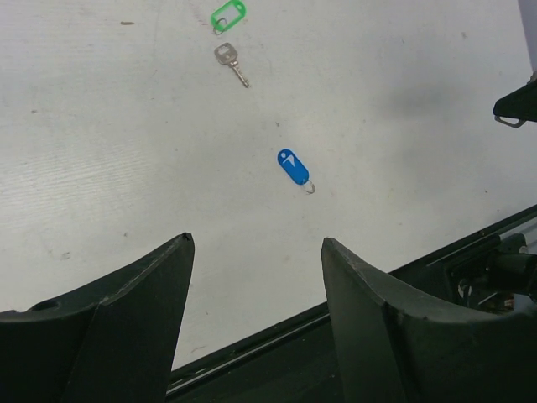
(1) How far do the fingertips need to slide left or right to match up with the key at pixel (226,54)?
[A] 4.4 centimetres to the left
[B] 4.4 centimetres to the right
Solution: A
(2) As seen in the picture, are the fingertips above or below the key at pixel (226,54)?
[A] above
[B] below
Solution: B
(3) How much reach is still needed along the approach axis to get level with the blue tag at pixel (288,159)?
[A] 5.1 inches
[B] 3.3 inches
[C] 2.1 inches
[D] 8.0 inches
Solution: D
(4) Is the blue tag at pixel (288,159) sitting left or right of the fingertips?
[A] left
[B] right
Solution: B
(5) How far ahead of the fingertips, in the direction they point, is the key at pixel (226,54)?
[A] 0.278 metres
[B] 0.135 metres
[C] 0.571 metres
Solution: A
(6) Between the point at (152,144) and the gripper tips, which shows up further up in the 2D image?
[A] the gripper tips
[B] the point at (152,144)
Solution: B
